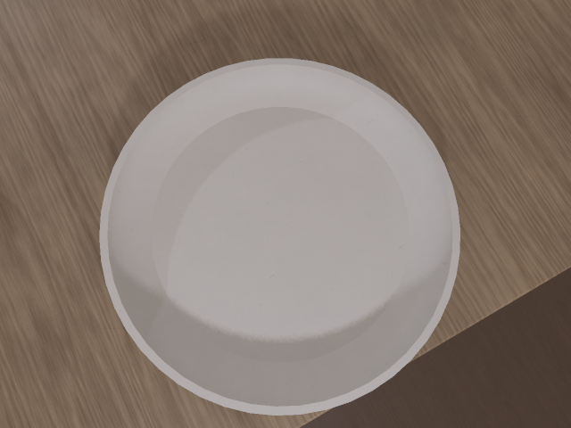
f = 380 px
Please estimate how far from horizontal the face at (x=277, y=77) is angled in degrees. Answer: approx. 57°
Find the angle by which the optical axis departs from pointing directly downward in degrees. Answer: approx. 11°
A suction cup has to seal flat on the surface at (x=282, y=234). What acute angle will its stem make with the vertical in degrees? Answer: approx. 0°
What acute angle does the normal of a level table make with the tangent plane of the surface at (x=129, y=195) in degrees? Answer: approx. 43°
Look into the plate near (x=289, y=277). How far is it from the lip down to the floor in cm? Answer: approx. 2 centimetres
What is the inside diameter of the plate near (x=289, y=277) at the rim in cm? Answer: approx. 22 centimetres
